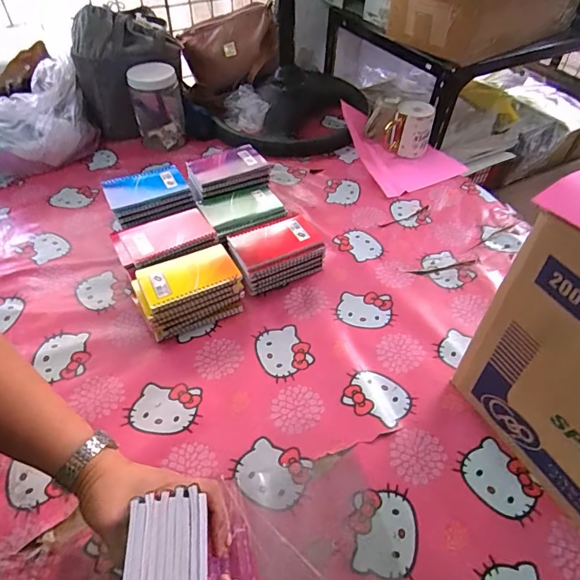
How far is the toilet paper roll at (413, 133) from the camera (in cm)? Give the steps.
Edges: (417, 100), (414, 158)
Actual size ≈ 12.8 cm
Size in the image = √((417 − 414)² + (158 − 100)²) = 58 px
Focal length ≈ 420 px
Depth = focal length × actual size / size in the image = 420 × 12.8 / 58 = 92.7 cm
